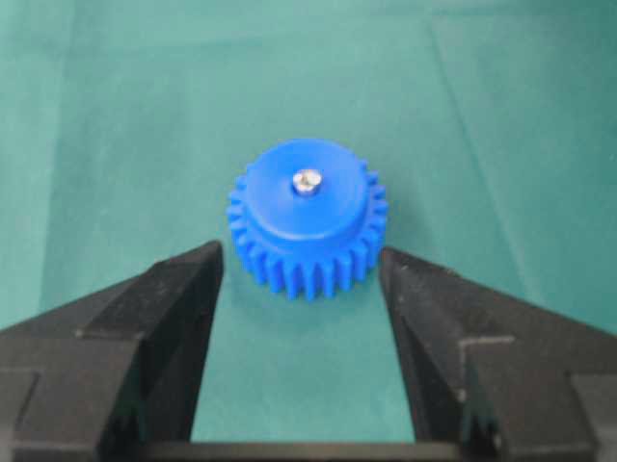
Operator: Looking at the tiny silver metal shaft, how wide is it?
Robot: 1.3 cm
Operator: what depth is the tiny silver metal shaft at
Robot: 29.4 cm
